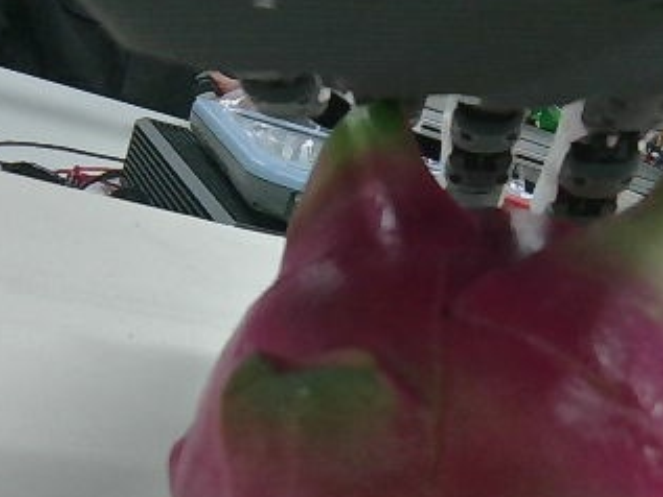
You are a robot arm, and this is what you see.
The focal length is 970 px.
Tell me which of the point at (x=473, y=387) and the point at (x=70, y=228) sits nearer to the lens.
point at (x=473, y=387)

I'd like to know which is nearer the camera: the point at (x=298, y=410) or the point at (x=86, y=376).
point at (x=298, y=410)

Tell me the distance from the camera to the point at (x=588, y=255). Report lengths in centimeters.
13.0

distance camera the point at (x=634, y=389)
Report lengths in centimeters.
12.1

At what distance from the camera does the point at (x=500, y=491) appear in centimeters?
11.4

